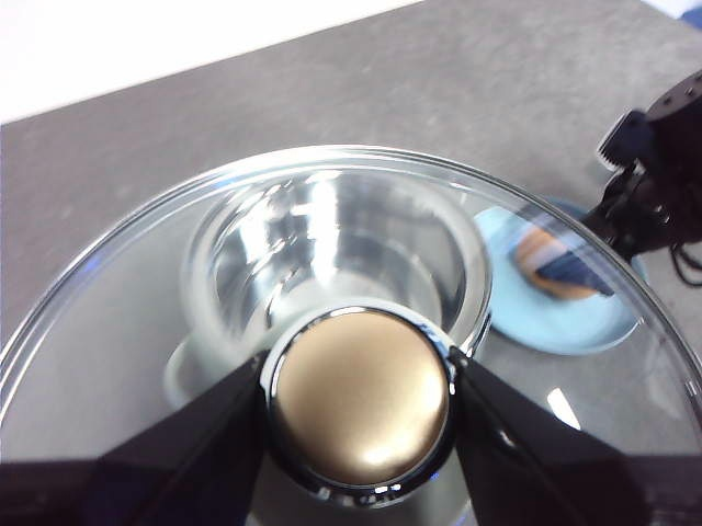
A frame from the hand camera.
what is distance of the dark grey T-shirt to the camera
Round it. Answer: dark grey T-shirt not found
i need the depth for pixel (137,366)
No need to be exact. Answer: approx. 489 millimetres
Can you see the plate? Reply YES or NO. Answer: YES
